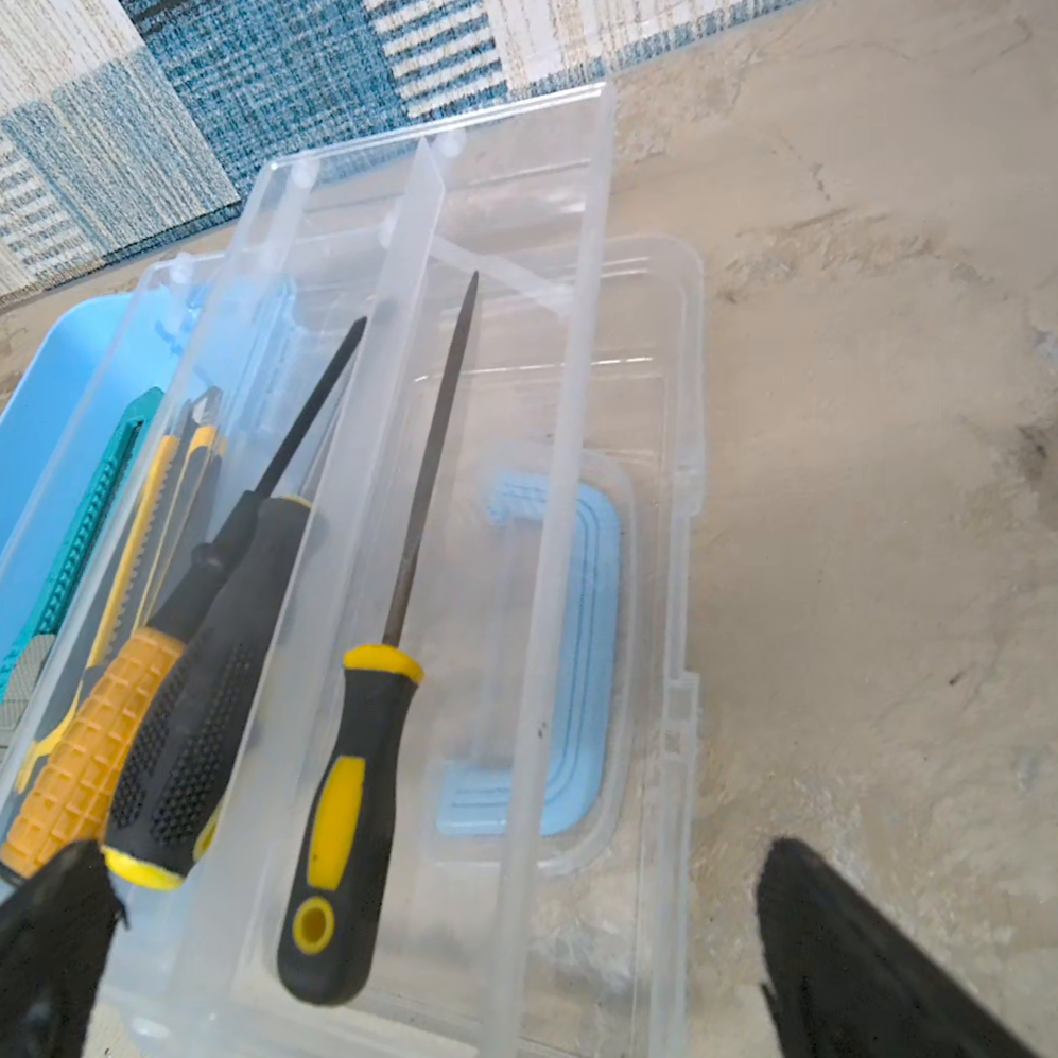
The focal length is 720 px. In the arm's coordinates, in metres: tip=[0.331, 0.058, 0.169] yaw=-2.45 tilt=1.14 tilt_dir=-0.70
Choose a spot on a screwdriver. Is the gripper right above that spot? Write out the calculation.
Screwdriver: pixel (342, 865)
Where the gripper would land: (620, 980)
Offset right in the image ≈ -0.029 m
Offset up in the image ≈ 0.011 m
Image right, in the arm's axes = (cos(yaw), sin(yaw)) = (cos(-2.45), sin(-2.45)) = (-0.770, -0.638)
Image up, in the arm's axes = (-sin(yaw), cos(yaw)) = (0.638, -0.770)
Move = offset right × image right + offset up × image up = -0.029 × (-0.770, -0.638) + 0.011 × (0.638, -0.770) = (0.029, 0.010) m
New position = tip + move = (0.331, 0.058) + (0.029, 0.010) = (0.360, 0.068) m
Length of the move = √(0.029² + 0.010²) = 0.031 m
Lined up (within 0.02 m)? 0.031 ≥ 0.02, so no
